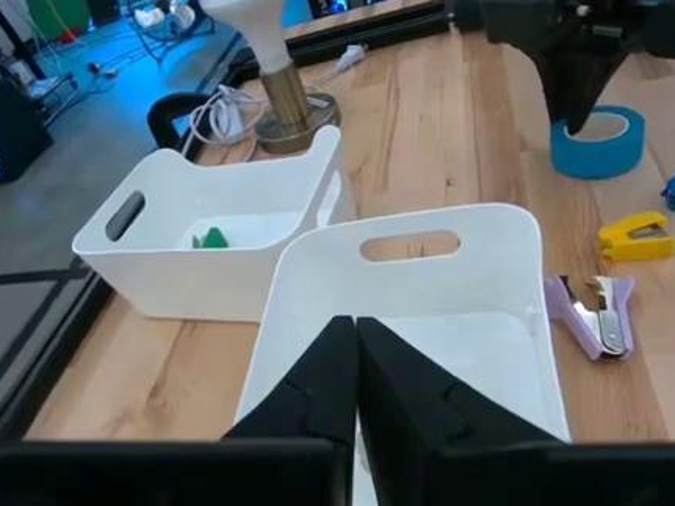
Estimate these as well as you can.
Point (x=104, y=234) appears at a camera distance of 0.398 m.
Measured in 3D, the distance from point (x=104, y=234) to point (x=85, y=102) is 3.957 m.
Point (x=85, y=102) lies at roughly 3.762 m from the camera.
In this image, the depth of point (x=158, y=364) is roughly 0.368 m.
The nearer to the camera, of point (x=58, y=173) and point (x=511, y=99), is point (x=511, y=99).
Point (x=314, y=361) lies at roughly 0.082 m from the camera.
The image puts point (x=276, y=143) at a depth of 0.544 m.
